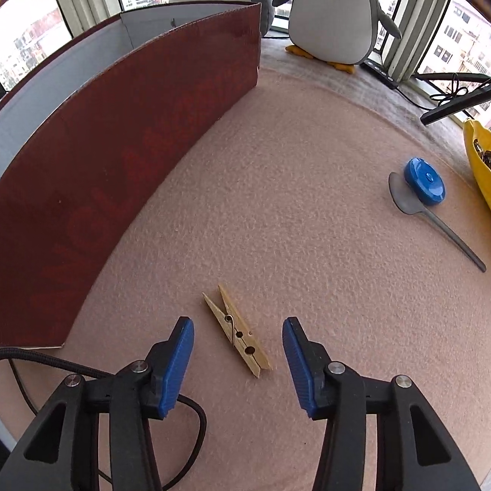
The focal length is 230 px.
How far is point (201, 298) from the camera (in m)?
0.144
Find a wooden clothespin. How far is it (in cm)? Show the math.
Pixel: (230, 321)
Edge pixels: (227, 337), (247, 325)
Span in pixels = sqrt((247 - 227)^2 + (337 - 325)^2) = 23 px
Physical span: about 1.3 cm
Depth = focal length * physical span / span in pixels = 230 * 1.3 / 23 = 13.0 cm
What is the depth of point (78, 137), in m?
0.079
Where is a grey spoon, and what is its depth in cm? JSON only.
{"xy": [409, 203], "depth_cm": 15.4}
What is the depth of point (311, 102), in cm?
19.3
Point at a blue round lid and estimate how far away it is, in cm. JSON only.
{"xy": [421, 176], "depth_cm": 15.5}
